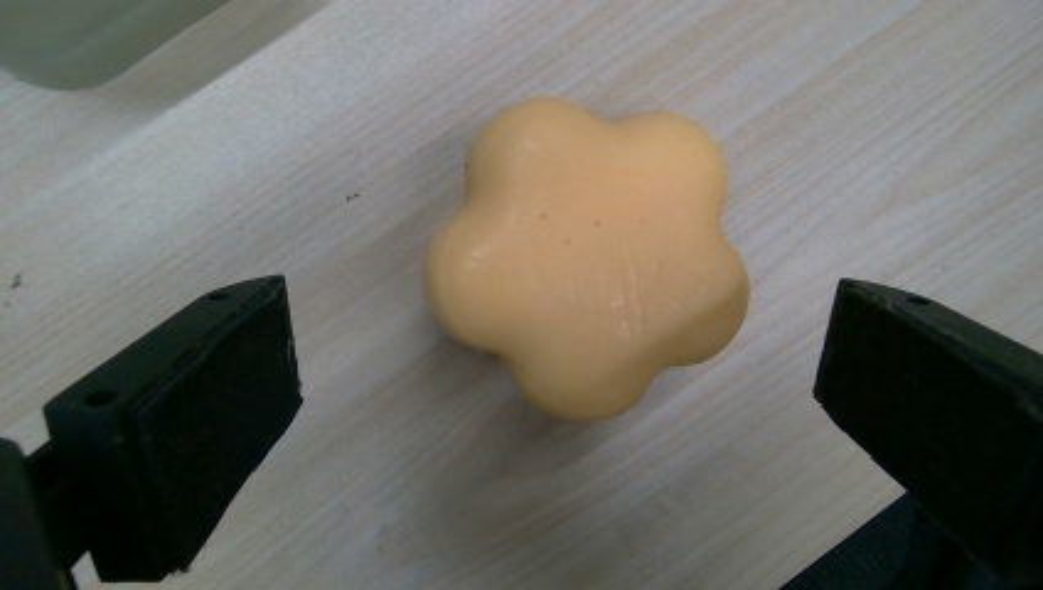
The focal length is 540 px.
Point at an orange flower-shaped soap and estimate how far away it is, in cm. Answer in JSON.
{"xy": [589, 283], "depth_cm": 9.9}
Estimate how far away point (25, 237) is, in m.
0.121
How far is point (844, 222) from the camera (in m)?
0.139
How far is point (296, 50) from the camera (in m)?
0.125
